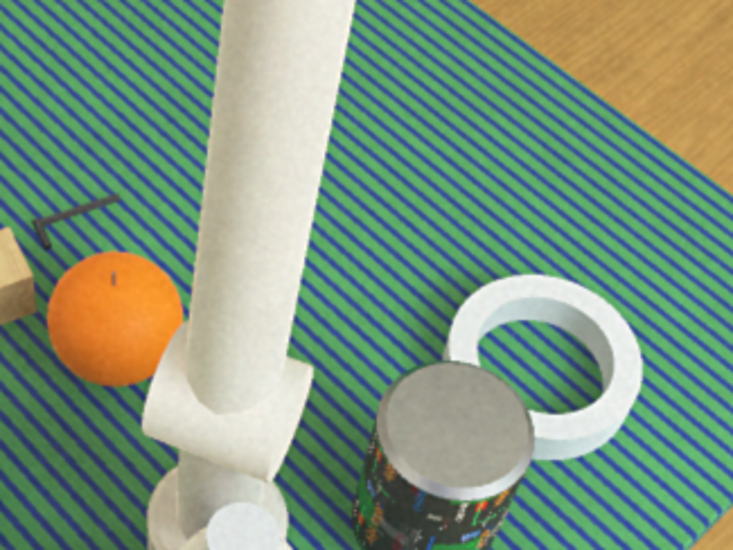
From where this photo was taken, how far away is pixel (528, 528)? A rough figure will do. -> Roughly 79 centimetres.
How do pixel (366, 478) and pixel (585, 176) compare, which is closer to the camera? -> The nearer one is pixel (366, 478).
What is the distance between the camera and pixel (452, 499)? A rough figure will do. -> It's 67 centimetres away.
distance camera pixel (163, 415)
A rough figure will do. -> About 61 centimetres from the camera.
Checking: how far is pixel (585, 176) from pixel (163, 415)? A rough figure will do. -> That's roughly 40 centimetres.
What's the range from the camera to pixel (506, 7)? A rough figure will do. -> Somewhere near 196 centimetres.
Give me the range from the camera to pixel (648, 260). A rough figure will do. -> I'd estimate 90 centimetres.
